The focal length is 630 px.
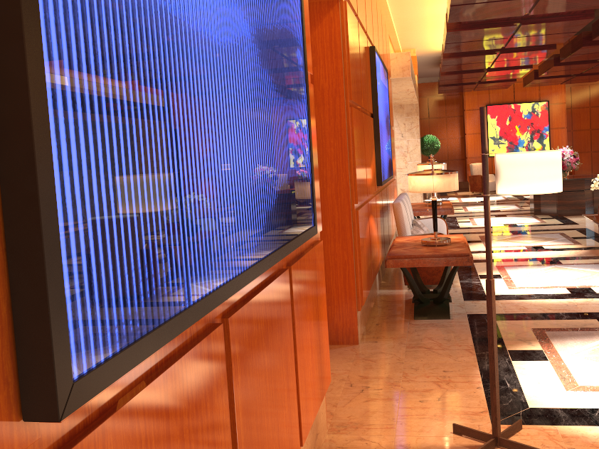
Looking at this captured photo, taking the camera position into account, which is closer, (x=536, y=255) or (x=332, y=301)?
(x=332, y=301)

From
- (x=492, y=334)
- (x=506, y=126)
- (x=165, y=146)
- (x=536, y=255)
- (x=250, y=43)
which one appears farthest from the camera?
(x=506, y=126)

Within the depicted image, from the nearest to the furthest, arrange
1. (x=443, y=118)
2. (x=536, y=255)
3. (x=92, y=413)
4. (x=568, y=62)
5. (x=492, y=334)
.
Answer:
(x=92, y=413), (x=492, y=334), (x=536, y=255), (x=568, y=62), (x=443, y=118)

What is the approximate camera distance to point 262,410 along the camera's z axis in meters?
2.06

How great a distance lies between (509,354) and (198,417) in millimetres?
3429

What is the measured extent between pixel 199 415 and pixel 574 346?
3745 mm

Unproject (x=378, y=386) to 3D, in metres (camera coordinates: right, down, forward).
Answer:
(0.50, 1.02, 4.02)

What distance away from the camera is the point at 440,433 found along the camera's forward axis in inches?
130

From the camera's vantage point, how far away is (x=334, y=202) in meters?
4.83

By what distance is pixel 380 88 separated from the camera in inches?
275

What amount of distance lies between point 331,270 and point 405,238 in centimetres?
165

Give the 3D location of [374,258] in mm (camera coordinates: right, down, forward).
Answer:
(714, 320, 5988)

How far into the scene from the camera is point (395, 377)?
13.6 ft

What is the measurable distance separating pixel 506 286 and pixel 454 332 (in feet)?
5.78

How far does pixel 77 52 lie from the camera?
956mm

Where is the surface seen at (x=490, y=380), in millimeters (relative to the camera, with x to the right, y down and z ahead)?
(930, 759, 3071)

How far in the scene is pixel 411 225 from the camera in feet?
23.9

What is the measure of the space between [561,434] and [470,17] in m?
6.77

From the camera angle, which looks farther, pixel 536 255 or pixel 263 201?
pixel 536 255

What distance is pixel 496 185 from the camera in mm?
2957

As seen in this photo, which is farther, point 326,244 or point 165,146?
point 326,244

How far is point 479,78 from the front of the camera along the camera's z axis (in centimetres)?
1630

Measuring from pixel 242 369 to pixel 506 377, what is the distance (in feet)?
8.71
